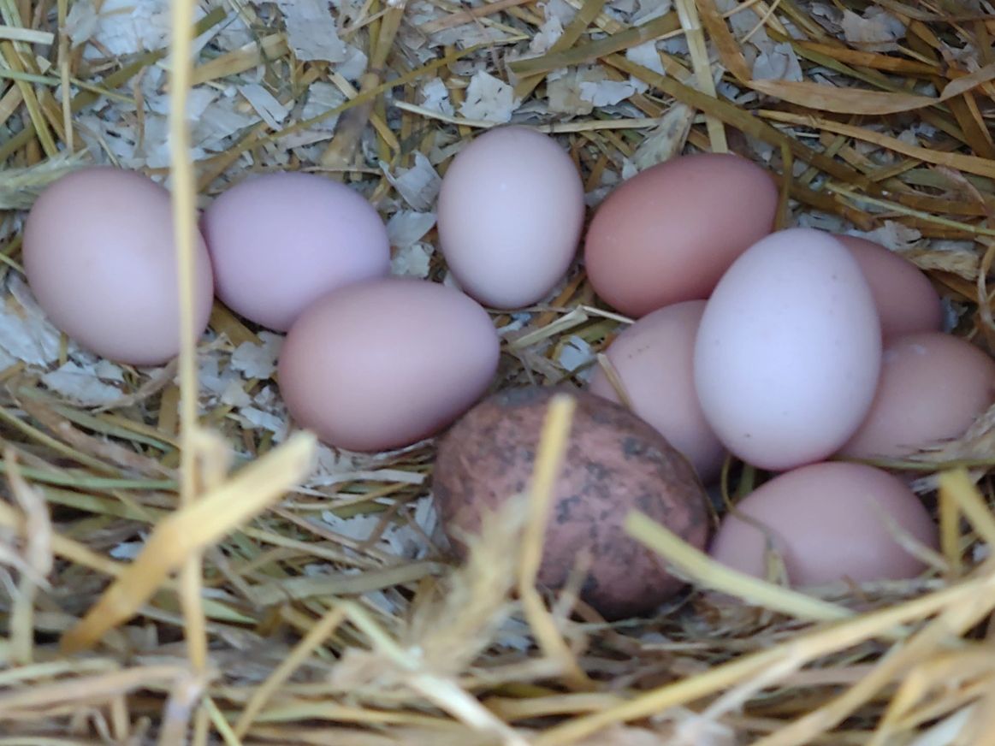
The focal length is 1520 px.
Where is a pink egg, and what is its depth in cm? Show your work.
Location: (788, 352)
Opposite edges: (770, 469), (808, 230)
Span in pixels = sqrt((808 - 770)^2 + (469 - 230)^2) = 242 px
True span: about 5.6 cm
Distance from the camera = focal length * true span / span in pixels = 1520 * 5.6 / 242 = 35.2 cm
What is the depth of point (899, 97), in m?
0.418
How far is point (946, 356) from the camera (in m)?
0.370
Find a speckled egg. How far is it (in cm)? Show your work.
Location: (579, 495)
Opposite edges: (450, 429), (702, 547)
Span in pixels = sqrt((702 - 450)^2 + (547 - 429)^2) = 278 px
True span: about 6.4 cm
Distance from the camera = focal length * true span / span in pixels = 1520 * 6.4 / 278 = 35.0 cm
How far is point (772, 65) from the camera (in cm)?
43.4
